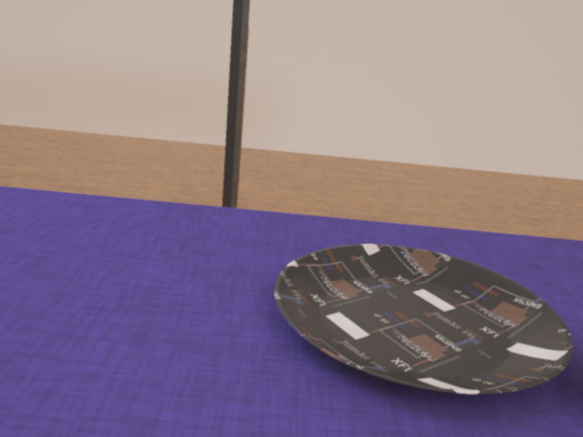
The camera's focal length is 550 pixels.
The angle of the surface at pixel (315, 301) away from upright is 70°.
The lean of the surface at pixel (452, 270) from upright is 66°.
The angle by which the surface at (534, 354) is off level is 22°.
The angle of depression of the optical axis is 20°.
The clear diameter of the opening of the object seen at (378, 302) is 18 centimeters.
